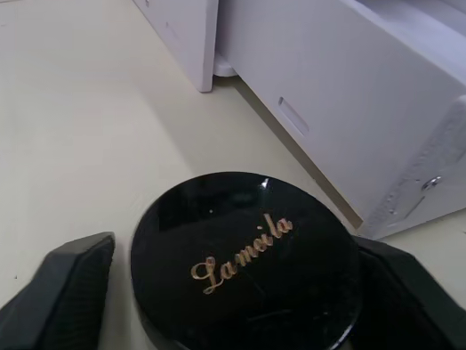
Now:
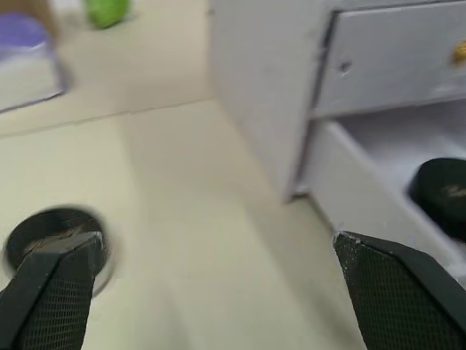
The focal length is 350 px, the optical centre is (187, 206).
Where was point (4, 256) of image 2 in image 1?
out of view
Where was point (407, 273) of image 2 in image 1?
on the gripper
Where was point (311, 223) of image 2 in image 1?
[242, 113]
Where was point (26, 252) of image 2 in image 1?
out of view
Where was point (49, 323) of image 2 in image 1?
on the gripper
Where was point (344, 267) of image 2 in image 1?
on the gripper
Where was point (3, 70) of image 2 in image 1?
out of view
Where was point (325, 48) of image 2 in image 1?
out of view
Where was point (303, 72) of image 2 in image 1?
out of view
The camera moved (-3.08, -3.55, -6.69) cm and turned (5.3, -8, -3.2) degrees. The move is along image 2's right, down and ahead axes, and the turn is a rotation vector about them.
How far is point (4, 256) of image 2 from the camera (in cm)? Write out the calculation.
Same point in image 1: out of view, so can't triangulate
Depth by eye ≈ 18.5 cm
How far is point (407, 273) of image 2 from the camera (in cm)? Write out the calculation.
Same point in image 1: it moves with the camera, so can't triangulate
Depth by eye ≈ 7.0 cm
